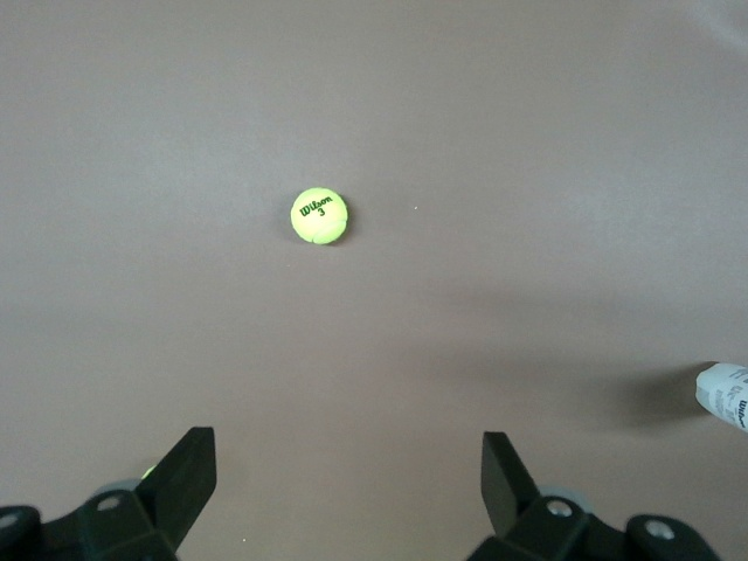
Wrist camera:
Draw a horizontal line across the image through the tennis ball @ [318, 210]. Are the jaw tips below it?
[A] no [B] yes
[B]
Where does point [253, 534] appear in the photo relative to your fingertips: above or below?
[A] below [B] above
[A]
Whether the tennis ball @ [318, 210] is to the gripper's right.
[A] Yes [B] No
[B]
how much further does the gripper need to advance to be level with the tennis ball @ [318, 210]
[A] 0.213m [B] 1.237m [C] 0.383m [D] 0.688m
[C]
